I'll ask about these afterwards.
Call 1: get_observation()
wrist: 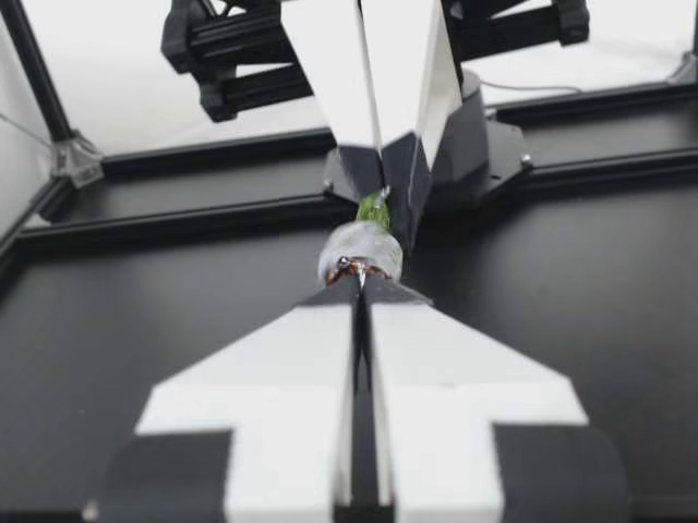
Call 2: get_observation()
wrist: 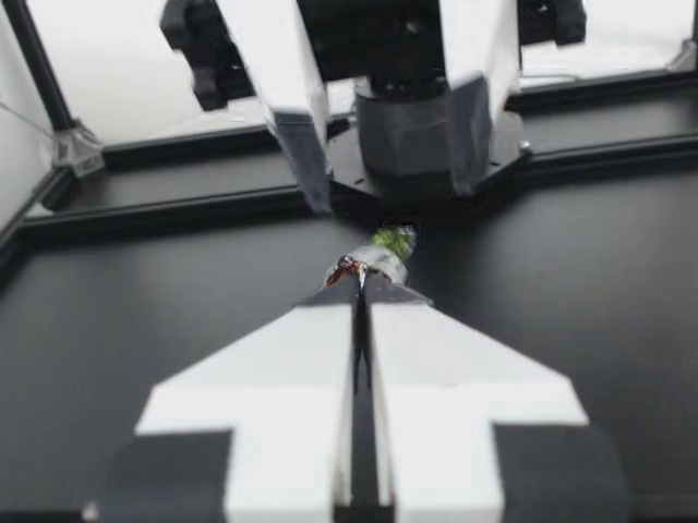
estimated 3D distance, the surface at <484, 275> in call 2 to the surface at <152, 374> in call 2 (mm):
254
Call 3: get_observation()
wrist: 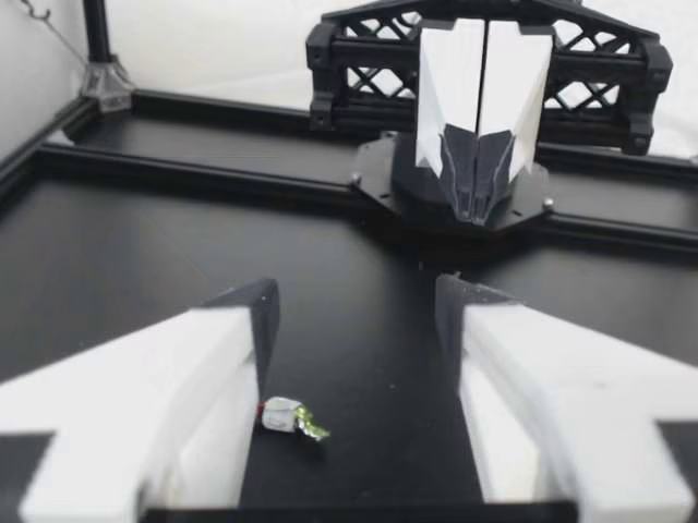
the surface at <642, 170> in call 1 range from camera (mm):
619
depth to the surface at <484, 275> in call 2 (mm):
526
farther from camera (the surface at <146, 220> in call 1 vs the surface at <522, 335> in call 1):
surface at <146, 220> in call 1
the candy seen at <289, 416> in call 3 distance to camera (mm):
429
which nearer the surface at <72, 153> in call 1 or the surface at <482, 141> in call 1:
surface at <482, 141> in call 1
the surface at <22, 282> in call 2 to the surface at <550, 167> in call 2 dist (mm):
493
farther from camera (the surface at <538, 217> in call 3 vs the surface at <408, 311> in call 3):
surface at <538, 217> in call 3
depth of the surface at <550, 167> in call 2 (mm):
633
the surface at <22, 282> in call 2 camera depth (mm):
635
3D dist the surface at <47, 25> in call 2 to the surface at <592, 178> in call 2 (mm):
621
